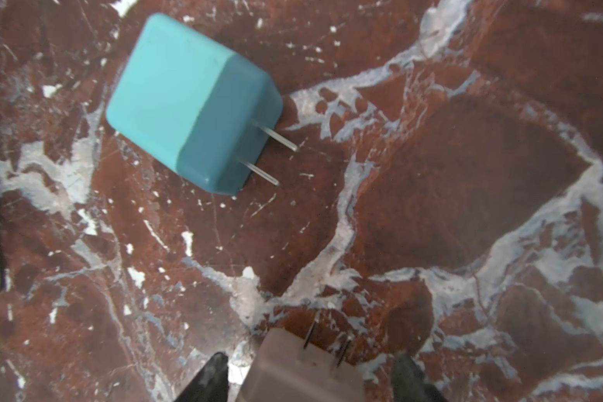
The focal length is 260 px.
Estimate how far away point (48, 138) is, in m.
0.119
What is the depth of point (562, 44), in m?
0.096
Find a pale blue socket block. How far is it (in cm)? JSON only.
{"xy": [190, 96], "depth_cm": 8.4}
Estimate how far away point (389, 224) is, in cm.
10.4
